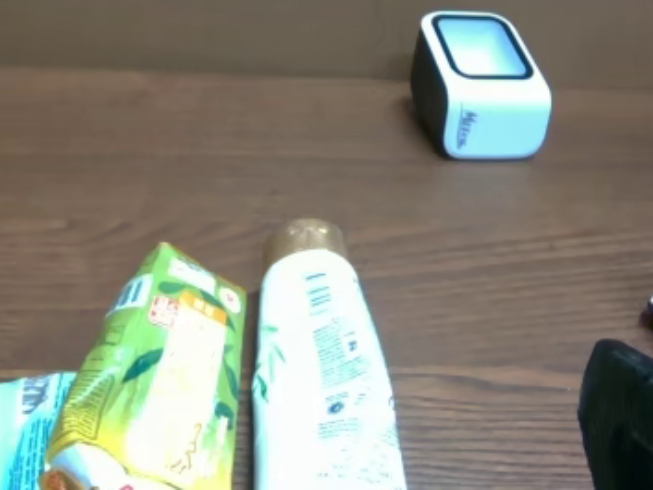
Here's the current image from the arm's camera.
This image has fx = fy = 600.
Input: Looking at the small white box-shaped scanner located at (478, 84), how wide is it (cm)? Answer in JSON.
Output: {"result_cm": 11.0}
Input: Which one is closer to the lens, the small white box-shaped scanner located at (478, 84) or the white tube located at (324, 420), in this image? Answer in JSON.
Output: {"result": "white tube"}
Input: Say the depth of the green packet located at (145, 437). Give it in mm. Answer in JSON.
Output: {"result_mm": 222}
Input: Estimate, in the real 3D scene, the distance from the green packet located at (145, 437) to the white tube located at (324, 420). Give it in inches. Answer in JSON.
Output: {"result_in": 2.7}
